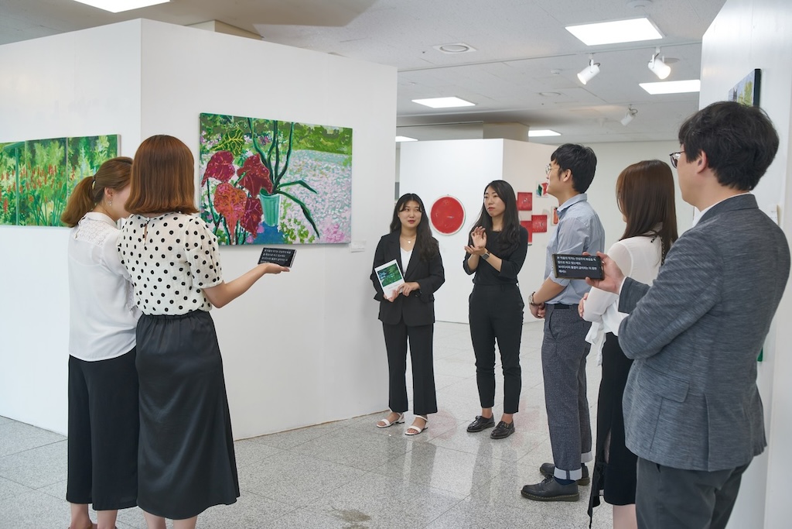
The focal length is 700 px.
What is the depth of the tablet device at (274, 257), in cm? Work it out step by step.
Edge pixels: (260, 254), (293, 258)
Real span across the view ~ 13.4 cm
Span in the image = sqrt((293 - 260)**2 + (258 - 254)**2) = 33 px
Distance = focal length * real span / span in the image = 700 * 13.4 / 33 = 284.2 cm
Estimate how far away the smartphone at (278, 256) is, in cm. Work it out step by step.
Edge pixels: (260, 254), (293, 258)
Real span across the view ~ 13.4 cm
Span in the image = sqrt((293 - 260)**2 + (258 - 254)**2) = 33 px
Distance = focal length * real span / span in the image = 700 * 13.4 / 33 = 284.2 cm
